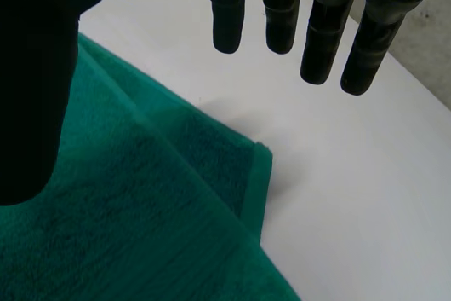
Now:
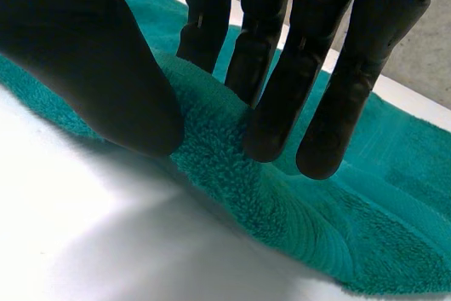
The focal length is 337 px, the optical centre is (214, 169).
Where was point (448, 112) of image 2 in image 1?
[394, 62]
